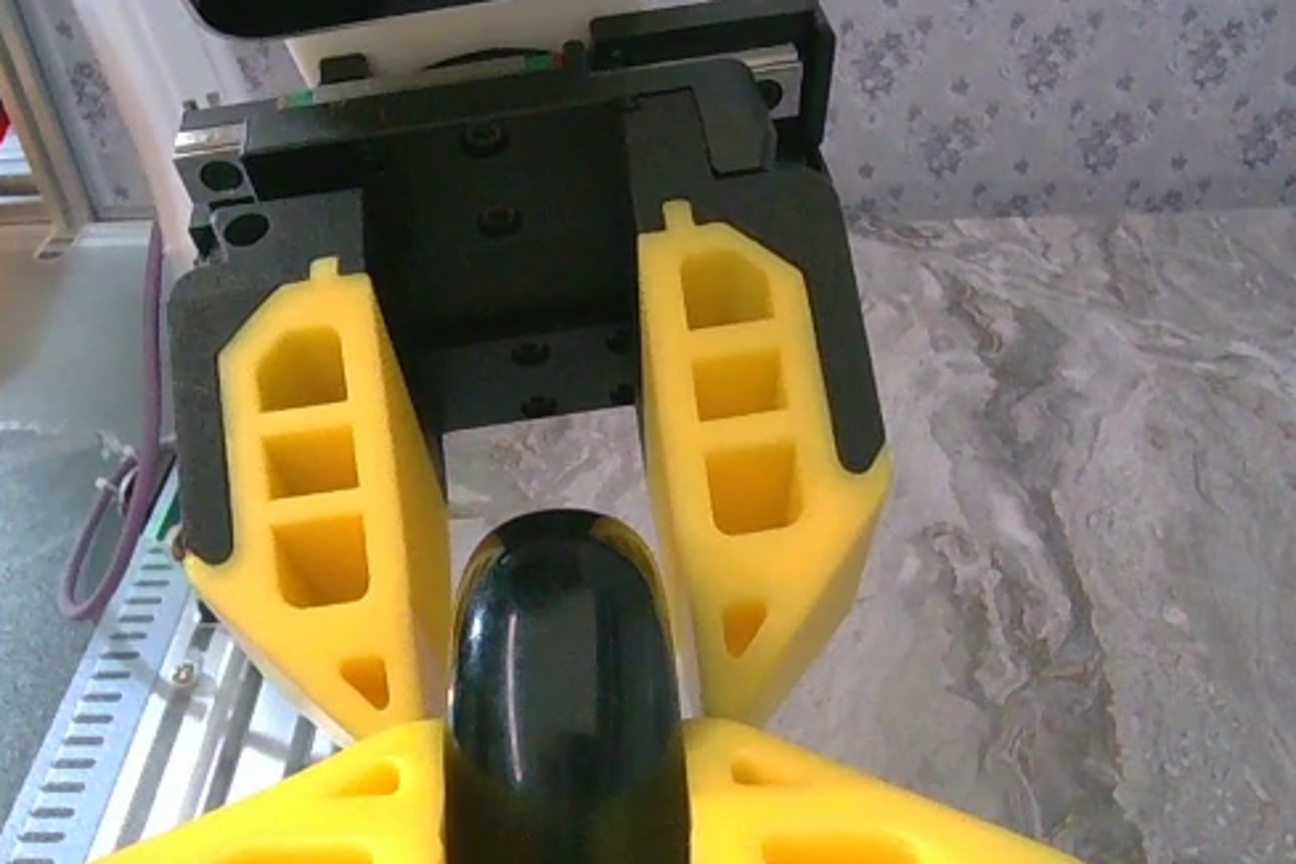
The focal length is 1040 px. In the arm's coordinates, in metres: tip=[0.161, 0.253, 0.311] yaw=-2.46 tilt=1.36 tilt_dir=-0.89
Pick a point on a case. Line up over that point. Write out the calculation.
Case: at (560, 653)
Going straight down, the gripper lands at: (569, 780)
Offset right in the image ≈ 0.000 m
Offset up in the image ≈ 0.001 m
Image right, in the arm's axes = (cos(yaw), sin(yaw)) = (cos(-2.46), sin(-2.46)) = (-0.777, -0.630)
Image up, in the arm's axes = (-sin(yaw), cos(yaw)) = (0.630, -0.777)
Move = offset right * image right + offset up * image up = 0.000 * (-0.777, -0.630) + 0.001 * (0.630, -0.777) = (0.001, -0.001) m
Target = tip + move = (0.161, 0.253) + (0.001, -0.001) = (0.162, 0.252) m
Distance to move = sqrt(0.001^2 + (-0.001)^2) = 0.001 m
Lined up before moving (within 0.02 m)? 0.001 < 0.02, so yes
